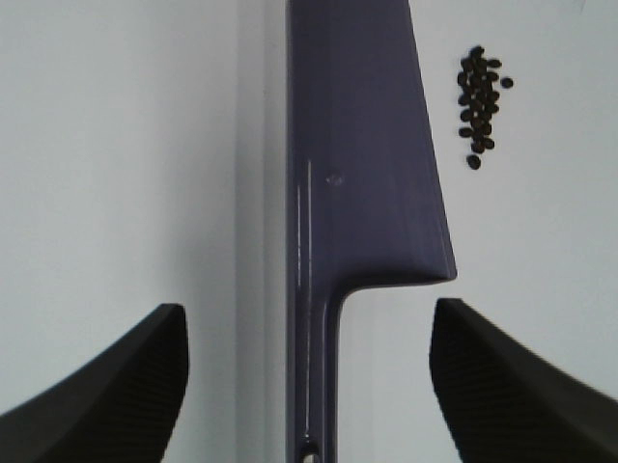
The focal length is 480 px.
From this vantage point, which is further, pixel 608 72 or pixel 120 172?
pixel 608 72

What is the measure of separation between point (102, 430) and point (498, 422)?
0.07m

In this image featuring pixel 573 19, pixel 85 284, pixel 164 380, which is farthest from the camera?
pixel 573 19

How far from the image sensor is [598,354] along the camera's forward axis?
0.37 metres

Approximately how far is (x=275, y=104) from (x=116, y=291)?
0.515 ft

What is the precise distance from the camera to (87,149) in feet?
0.96

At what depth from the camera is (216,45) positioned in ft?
1.03

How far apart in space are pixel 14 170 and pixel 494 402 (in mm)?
292

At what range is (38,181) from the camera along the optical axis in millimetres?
287

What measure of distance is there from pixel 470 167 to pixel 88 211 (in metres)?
0.26

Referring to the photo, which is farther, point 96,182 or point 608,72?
point 608,72

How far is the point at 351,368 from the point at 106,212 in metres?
0.19

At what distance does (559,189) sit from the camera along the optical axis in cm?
37.1

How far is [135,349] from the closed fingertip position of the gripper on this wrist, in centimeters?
4.4

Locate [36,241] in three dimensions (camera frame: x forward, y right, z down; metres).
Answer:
(0.285, -0.161, 0.019)

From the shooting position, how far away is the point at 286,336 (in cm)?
31.6

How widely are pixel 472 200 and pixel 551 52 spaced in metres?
0.14

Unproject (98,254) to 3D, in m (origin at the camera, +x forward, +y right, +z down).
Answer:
(0.292, -0.127, 0.027)

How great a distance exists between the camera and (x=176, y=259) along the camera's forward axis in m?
0.30

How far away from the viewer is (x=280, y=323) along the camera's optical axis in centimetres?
31.6

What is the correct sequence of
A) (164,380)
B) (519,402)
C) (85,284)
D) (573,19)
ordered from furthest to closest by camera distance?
(573,19)
(85,284)
(164,380)
(519,402)

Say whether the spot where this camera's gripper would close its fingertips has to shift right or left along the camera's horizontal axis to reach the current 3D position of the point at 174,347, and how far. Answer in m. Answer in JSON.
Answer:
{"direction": "left", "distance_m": 0.030}

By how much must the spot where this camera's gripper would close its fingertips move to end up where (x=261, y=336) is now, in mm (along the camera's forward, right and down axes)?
(191, -30, 51)

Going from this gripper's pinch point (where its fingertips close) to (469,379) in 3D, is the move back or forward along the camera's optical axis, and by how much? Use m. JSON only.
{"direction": "back", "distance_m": 0.023}

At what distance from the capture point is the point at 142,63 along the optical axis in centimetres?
30.4

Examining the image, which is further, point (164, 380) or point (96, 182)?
point (96, 182)

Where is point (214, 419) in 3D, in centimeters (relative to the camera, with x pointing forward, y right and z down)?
(30.1, -5.8, 13.1)
